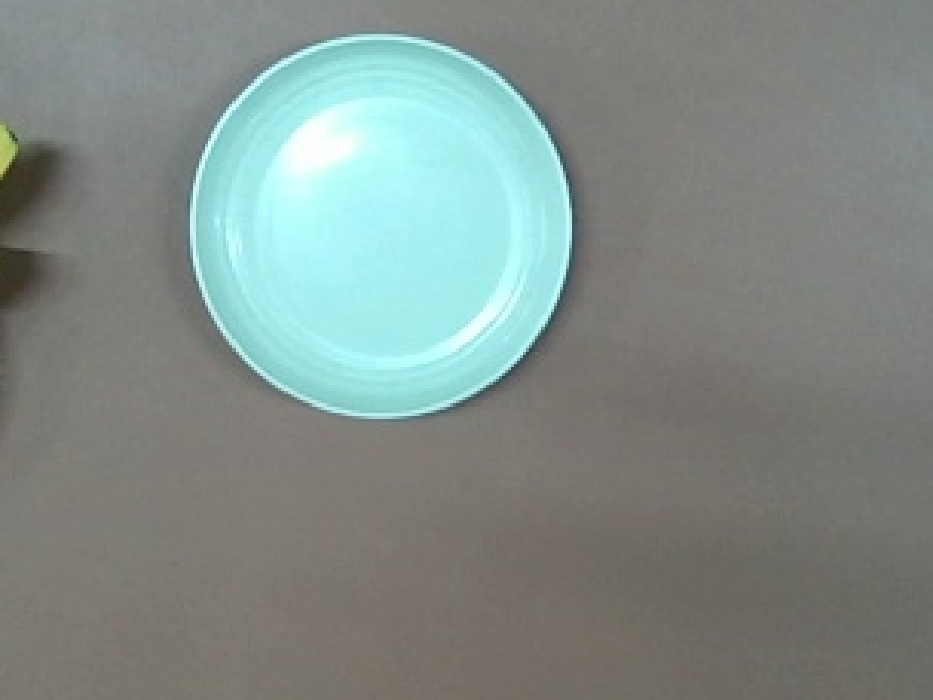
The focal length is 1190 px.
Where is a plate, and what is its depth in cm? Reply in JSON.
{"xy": [380, 218], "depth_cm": 63.8}
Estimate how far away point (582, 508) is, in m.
0.671
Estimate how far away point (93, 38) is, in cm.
62.8
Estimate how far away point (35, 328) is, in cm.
65.2
